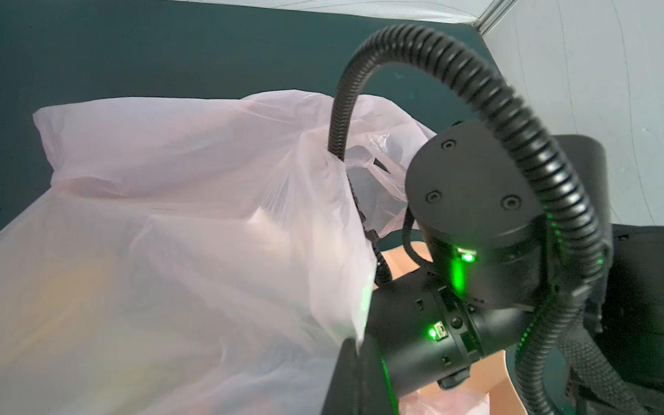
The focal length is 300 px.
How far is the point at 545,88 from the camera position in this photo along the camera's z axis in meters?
0.614

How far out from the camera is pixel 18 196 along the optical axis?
0.307 metres

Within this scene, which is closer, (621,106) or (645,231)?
(645,231)

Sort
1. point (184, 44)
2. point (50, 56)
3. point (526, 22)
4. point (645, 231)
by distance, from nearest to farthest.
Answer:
point (645, 231), point (50, 56), point (184, 44), point (526, 22)

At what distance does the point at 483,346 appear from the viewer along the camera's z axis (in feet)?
0.466

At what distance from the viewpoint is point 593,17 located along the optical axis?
0.511m

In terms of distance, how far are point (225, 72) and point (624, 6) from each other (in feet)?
2.267

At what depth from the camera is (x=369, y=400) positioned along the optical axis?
0.237 ft

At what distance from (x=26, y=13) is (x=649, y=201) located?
37.94 inches

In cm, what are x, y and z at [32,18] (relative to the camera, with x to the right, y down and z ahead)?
(-33.8, -20.1, 35.9)

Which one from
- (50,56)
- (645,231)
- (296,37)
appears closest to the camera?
(645,231)

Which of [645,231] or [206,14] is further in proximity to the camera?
[206,14]

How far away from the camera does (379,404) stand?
71mm

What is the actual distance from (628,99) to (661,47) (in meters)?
0.086

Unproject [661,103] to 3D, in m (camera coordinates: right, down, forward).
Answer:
(0.571, -0.167, 0.459)

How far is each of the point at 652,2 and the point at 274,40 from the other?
0.636 metres

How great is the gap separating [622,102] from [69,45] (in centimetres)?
85.9

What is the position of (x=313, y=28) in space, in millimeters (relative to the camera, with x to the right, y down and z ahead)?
(-31, -282, 492)

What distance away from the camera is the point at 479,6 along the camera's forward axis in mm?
637

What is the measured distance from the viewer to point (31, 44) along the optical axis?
0.351m

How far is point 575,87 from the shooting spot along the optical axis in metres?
0.564

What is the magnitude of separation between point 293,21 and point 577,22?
1.832 feet
